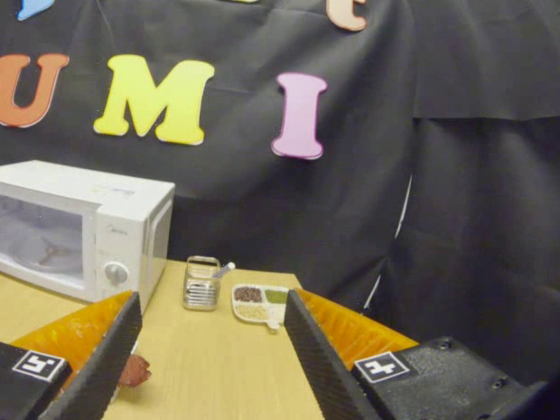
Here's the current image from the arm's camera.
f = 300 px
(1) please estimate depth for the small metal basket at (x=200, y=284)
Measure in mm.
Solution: That's 629 mm.
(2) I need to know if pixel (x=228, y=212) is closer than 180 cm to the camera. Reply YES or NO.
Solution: YES
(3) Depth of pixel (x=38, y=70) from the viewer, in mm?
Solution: 574 mm.
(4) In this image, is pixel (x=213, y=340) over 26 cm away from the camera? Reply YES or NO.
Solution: YES
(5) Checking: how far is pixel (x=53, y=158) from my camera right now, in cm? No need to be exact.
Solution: 68 cm, roughly.
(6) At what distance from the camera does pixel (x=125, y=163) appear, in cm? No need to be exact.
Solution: The camera is 77 cm from pixel (x=125, y=163).
